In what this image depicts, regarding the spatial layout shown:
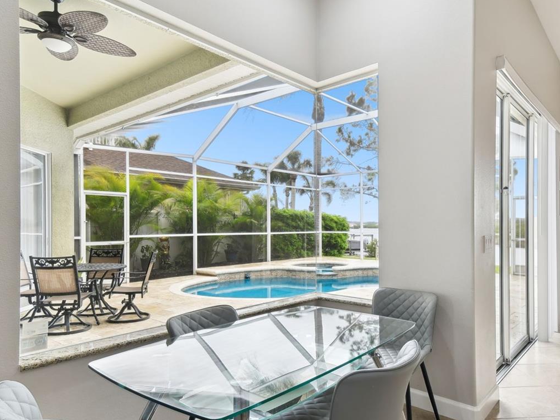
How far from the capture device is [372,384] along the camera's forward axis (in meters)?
1.17

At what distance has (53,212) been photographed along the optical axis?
1967 mm

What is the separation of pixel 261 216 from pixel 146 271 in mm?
1114

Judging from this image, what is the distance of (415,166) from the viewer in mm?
2601

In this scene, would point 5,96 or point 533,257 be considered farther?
point 533,257

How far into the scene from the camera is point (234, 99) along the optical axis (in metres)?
3.00

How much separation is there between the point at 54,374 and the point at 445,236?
7.43 ft

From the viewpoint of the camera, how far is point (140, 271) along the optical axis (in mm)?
2292

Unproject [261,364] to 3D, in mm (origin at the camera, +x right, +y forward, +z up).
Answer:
(-67, 1492, -607)

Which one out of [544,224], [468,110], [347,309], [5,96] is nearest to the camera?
[5,96]

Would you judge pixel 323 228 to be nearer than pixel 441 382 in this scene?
No

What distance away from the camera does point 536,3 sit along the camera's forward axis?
137 inches

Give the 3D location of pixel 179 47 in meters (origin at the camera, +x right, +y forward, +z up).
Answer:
(-0.60, 2.50, 0.99)

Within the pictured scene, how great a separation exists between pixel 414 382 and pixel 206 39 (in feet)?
8.92

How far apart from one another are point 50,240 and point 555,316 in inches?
188

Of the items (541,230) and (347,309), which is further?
(541,230)

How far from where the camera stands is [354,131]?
126 inches

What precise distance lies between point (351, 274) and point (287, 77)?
1744mm

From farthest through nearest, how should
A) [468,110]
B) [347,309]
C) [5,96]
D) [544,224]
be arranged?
[544,224], [347,309], [468,110], [5,96]

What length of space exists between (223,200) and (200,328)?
1075 millimetres

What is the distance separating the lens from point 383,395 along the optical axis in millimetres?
1210

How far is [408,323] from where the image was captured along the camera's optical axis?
1967 millimetres

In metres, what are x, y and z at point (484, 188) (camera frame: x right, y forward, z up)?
(1.36, 2.43, 0.14)
